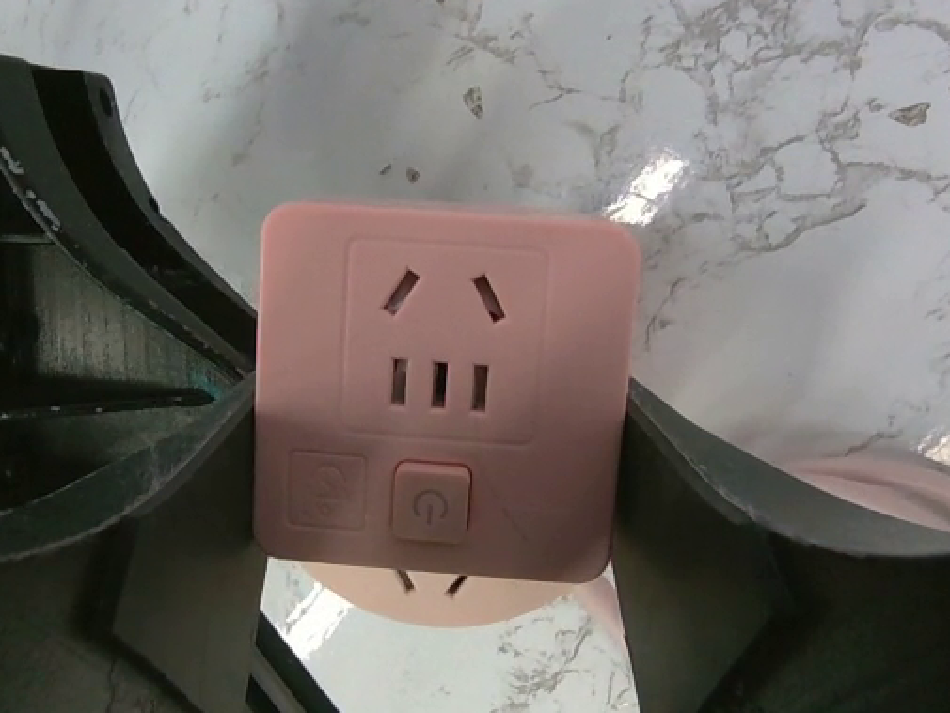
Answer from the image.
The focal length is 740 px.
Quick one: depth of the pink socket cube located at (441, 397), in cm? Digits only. 11.6
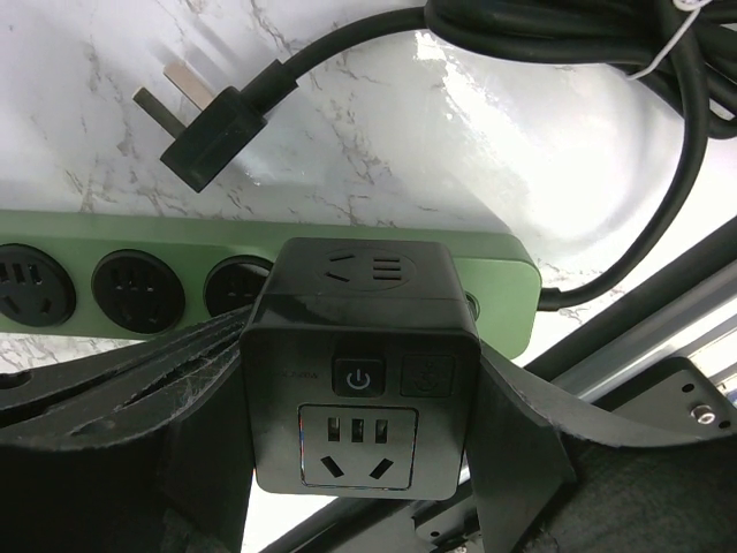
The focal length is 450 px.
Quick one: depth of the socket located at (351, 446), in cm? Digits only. 12.2
